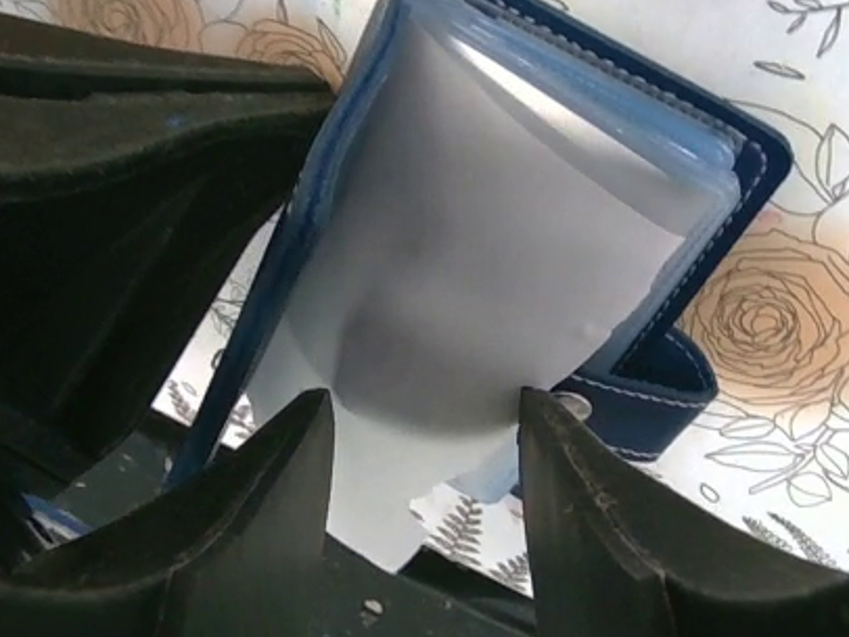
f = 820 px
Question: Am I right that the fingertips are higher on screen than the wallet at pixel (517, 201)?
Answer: No.

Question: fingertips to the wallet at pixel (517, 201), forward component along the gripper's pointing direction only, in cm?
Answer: 2.3cm.

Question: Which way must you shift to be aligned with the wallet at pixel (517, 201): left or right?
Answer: Right.

